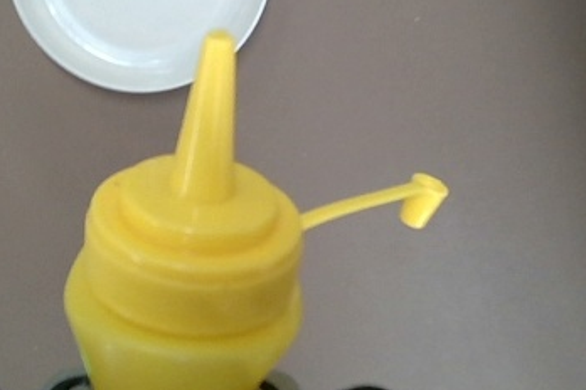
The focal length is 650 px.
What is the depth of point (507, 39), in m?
0.525
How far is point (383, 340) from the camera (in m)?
0.577
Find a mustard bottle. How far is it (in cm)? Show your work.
Pixel: (182, 291)
Endpoints: (90, 205), (287, 347)
Span in pixels = sqrt((287 - 90)^2 + (347 - 205)^2) = 243 px
Real span: about 4.0 cm
Depth = focal length * real span / span in pixels = 650 * 4.0 / 243 = 10.7 cm
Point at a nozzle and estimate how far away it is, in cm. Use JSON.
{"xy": [201, 180], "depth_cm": 10.7}
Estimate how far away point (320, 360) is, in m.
0.580
